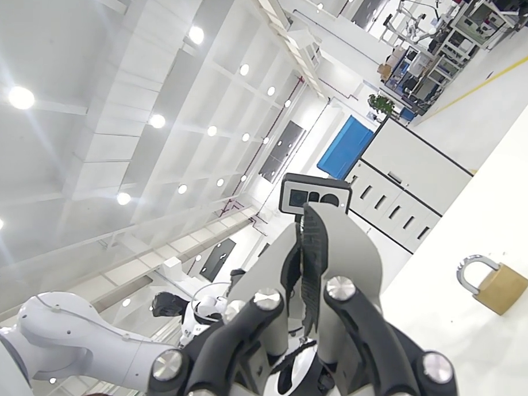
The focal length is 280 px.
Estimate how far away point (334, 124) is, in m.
6.15
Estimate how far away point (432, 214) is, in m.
1.99
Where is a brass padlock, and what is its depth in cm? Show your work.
Location: (503, 285)
Edge pixels: (477, 300), (501, 263)
Span in the image = sqrt((501 - 477)^2 + (300 - 263)^2) = 44 px
Real span ≈ 4.1 cm
Depth = focal length * real span / span in the image = 280 * 4.1 / 44 = 26.1 cm
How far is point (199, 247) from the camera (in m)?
5.93
